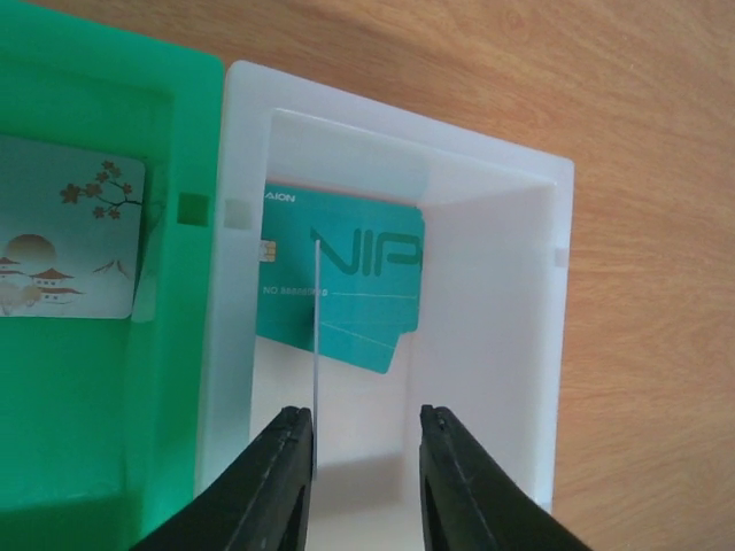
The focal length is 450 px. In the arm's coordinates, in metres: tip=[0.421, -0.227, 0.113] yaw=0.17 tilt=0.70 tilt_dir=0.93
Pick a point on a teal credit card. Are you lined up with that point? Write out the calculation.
Teal credit card: pixel (371, 240)
Going straight down, the gripper lands at: (239, 355)
Error right in the picture ≈ 0.055 m
Error up in the picture ≈ 0.048 m
Picture right, in the arm's axes = (cos(yaw), sin(yaw)) = (cos(0.17), sin(0.17)) = (0.986, 0.169)
Picture up, in the arm's axes = (-sin(yaw), cos(yaw)) = (-0.169, 0.986)
Move = error right × picture right + error up × picture up = 0.055 × (0.986, 0.169) + 0.048 × (-0.169, 0.986) = (0.046, 0.057) m
New position = tip + move = (0.421, -0.227) + (0.046, 0.057) = (0.467, -0.170) m
Length of the move = √(0.046² + 0.057²) = 0.073 m
Lined up (within 0.02 m)? 0.073 ≥ 0.02, so no
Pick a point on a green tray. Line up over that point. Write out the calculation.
Green tray: pixel (100, 393)
Going straight down, the gripper lands at: (239, 355)
Error right in the picture ≈ -0.048 m
Error up in the picture ≈ -0.010 m
Picture right, in the arm's axes = (cos(yaw), sin(yaw)) = (cos(0.17), sin(0.17)) = (0.986, 0.169)
Picture up, in the arm's axes = (-sin(yaw), cos(yaw)) = (-0.169, 0.986)
Move = error right × picture right + error up × picture up = -0.048 × (0.986, 0.169) + (-0.010) × (-0.169, 0.986) = (-0.046, -0.018) m
New position = tip + move = (0.421, -0.227) + (-0.046, -0.018) = (0.375, -0.245) m
Length of the move = √((-0.046)² + (-0.018)²) = 0.049 m
Already lined up (within 0.02 m)? 0.049 ≥ 0.02, so no
